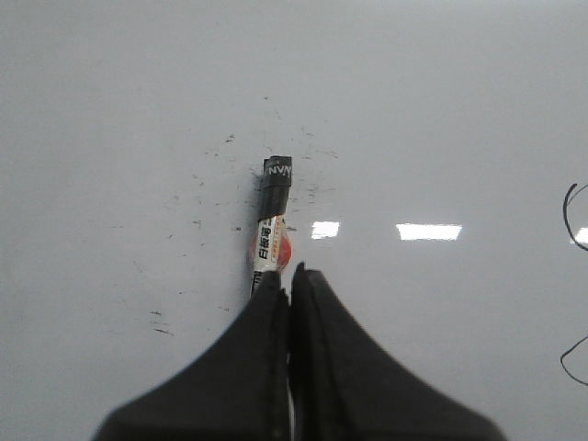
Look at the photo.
Could you estimate how far the marker located at (270, 225) is from the camera?
Options: 80 cm | 31 cm | 19 cm | 50 cm

31 cm

closest to cam between point (563, 347) and point (451, 412)?
Options: point (563, 347) | point (451, 412)

point (451, 412)

dist the marker located at (270, 225) to point (486, 41)?
Options: 11 cm | 22 cm

22 cm

Is the separation between point (565, 363) and the camera under 80 cm?
Options: No | Yes

Yes

Along the viewing direction, how far away is point (83, 130)?
Options: 64 cm | 34 cm | 123 cm

34 cm

what is distance of point (58, 405) to the camera
Options: 56 cm | 32 cm

32 cm

Check: point (473, 73) nearer than 75 cm to camera?
Options: Yes | No

Yes

How distant is point (473, 73) from point (565, 363)?
Options: 13 cm | 22 cm

22 cm

